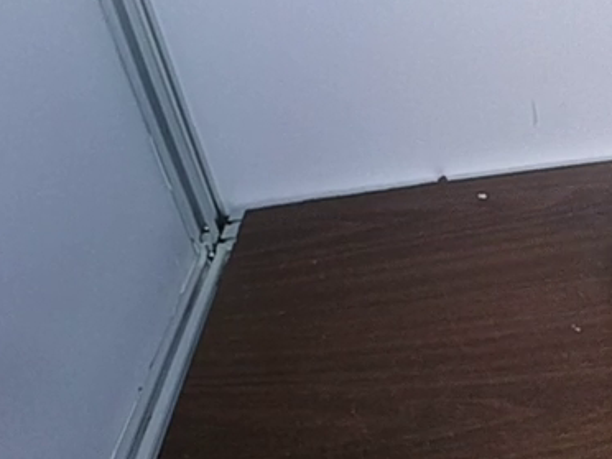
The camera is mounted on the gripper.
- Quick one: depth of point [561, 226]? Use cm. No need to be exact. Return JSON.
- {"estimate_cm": 37}
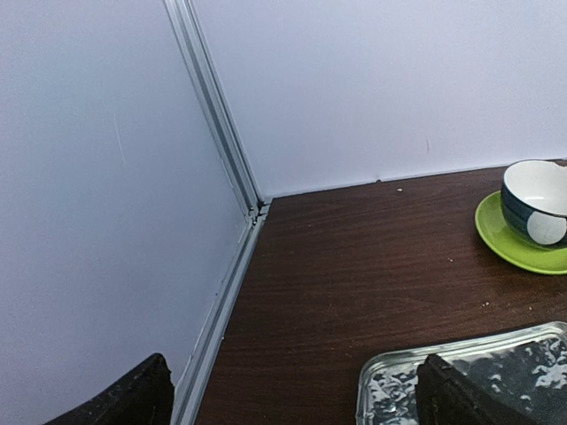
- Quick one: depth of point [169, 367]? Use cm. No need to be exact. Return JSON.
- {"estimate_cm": 26}
